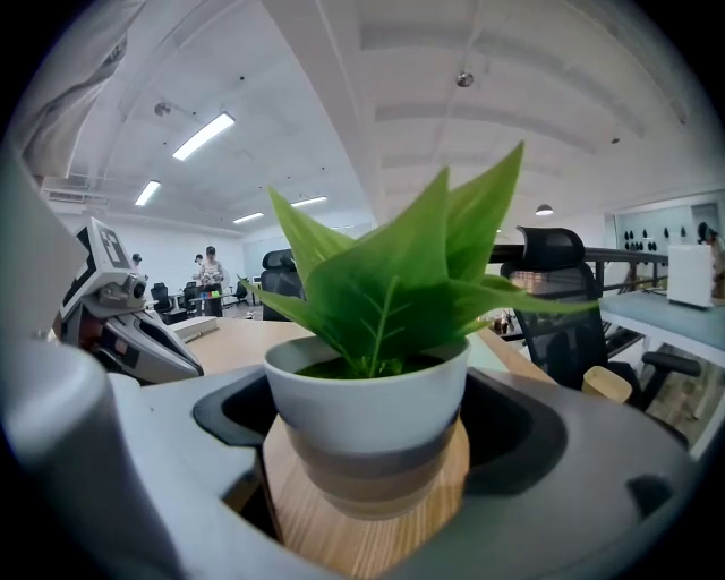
distant one of the point at (416,134), the point at (316,156) ... The point at (316,156)
the point at (276,253) to the point at (220,190) straight line ... 4.95m
the point at (276,253) vs the point at (330,207) nearer ... The point at (276,253)
